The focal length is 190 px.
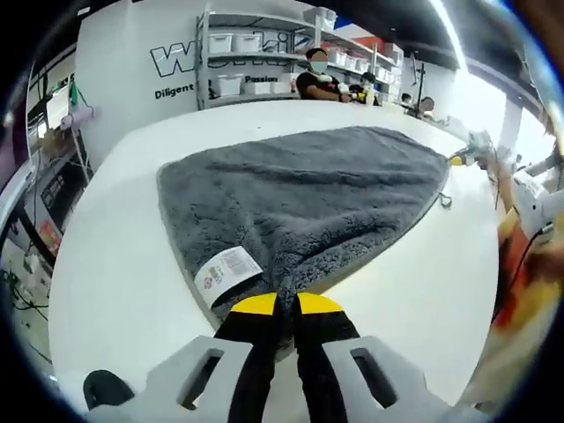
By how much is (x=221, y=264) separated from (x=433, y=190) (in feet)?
1.10

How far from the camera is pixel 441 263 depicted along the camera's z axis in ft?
0.47

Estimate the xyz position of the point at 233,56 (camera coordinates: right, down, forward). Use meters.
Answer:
(-0.729, -2.152, 1.863)

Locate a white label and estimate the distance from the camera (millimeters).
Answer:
(227,271), 122 millimeters

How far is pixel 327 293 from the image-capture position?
12.6cm

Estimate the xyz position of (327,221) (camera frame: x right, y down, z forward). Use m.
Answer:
(0.038, 0.009, 0.166)

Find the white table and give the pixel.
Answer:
(123, 264)

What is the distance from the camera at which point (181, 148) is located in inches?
14.23

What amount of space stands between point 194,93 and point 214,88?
0.30 meters

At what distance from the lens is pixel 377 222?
0.582 ft

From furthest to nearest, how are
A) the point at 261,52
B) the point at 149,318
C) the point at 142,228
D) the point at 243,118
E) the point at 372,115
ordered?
the point at 261,52 → the point at 372,115 → the point at 243,118 → the point at 142,228 → the point at 149,318

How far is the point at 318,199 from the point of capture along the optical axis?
0.20 m

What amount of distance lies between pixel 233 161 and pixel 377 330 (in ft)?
0.84

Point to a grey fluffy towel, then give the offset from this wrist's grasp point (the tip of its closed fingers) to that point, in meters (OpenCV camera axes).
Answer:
(308, 194), offset (0.028, -0.069, 0.079)

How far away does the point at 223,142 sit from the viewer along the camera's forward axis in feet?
1.23

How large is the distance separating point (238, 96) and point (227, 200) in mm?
2133

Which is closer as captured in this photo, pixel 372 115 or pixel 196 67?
pixel 372 115

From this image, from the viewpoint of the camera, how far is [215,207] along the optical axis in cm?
17.8

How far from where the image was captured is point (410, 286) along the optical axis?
0.13 metres

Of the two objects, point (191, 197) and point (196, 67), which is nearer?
point (191, 197)
